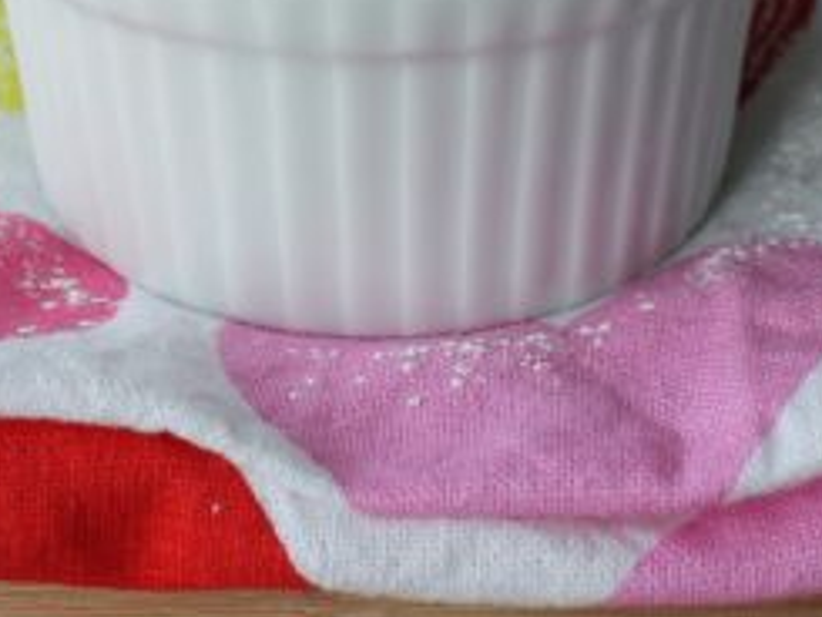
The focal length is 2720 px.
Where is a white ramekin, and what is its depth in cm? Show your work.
Pixel: (377, 98)
Edge pixels: (28, 98), (733, 98)
Apparent size = 733 - 28 = 705 px
Real size ≈ 8.1 cm
Distance = focal length × real size / apparent size = 2720 × 8.1 / 705 = 31.3 cm
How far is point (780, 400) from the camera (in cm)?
29.1
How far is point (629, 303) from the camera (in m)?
0.319
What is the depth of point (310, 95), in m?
0.303
